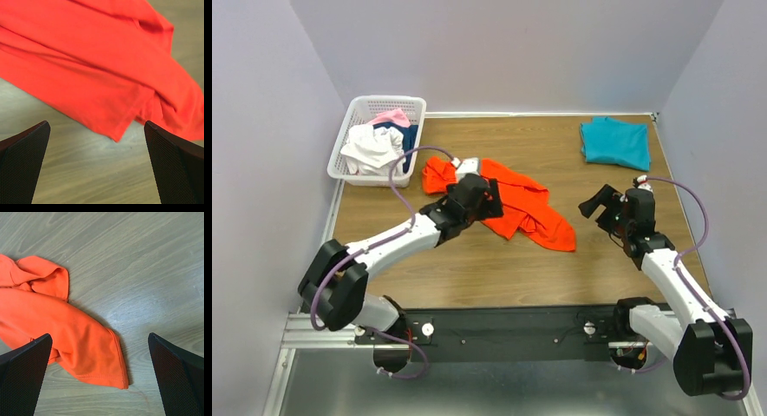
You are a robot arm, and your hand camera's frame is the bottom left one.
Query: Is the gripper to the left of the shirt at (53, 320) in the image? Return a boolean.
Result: false
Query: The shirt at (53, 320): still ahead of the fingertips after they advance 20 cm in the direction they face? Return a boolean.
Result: false
